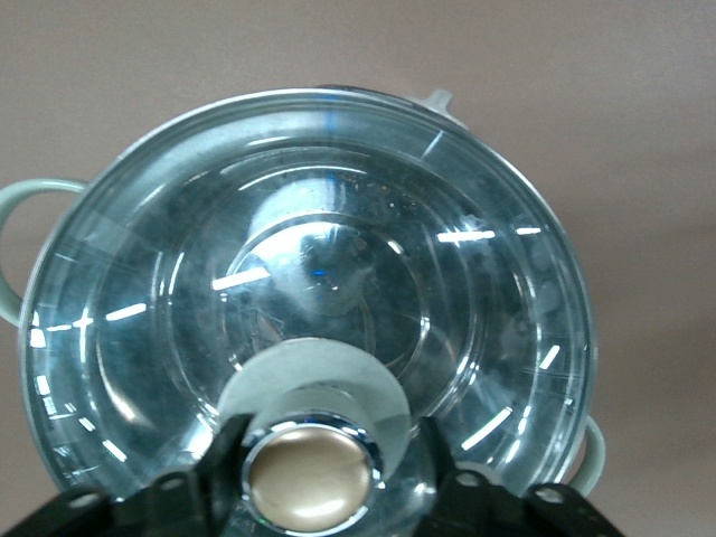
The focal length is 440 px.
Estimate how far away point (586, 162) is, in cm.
30.8
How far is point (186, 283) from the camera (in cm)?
22.0
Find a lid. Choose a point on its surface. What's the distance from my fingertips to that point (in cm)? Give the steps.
Where the fingertips would meet: pixel (334, 437), depth ≈ 16.4 cm
Lid: pixel (344, 215), depth ≈ 24.0 cm
Forward = object depth - fingertip depth = 24.0 - 16.4 = 7.6 cm
Right of the fingertips ≈ 0.1 cm
Down from the fingertips ≈ -9.4 cm
Straight-line distance = √(forward² + right² + down²) = √(7.6² + 0.1² + (-9.4)²) = 12.1 cm
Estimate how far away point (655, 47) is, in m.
0.293
